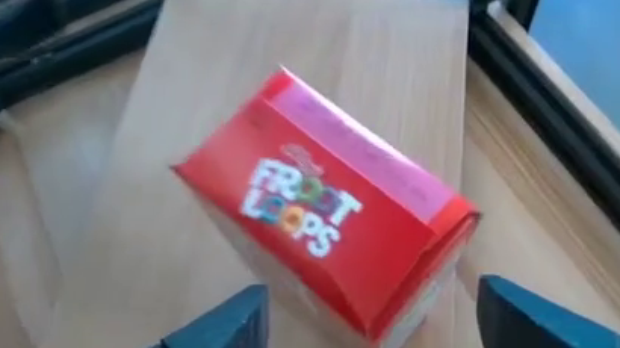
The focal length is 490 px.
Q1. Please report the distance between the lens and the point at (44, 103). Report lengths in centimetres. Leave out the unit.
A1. 37.3

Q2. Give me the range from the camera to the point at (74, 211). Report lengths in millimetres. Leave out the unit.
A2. 328

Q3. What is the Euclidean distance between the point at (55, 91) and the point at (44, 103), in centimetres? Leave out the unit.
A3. 1.2

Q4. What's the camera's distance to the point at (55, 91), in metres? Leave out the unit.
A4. 0.378

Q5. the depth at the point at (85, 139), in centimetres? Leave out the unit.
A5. 35.4

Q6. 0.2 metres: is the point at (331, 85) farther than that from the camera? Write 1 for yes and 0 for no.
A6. 1

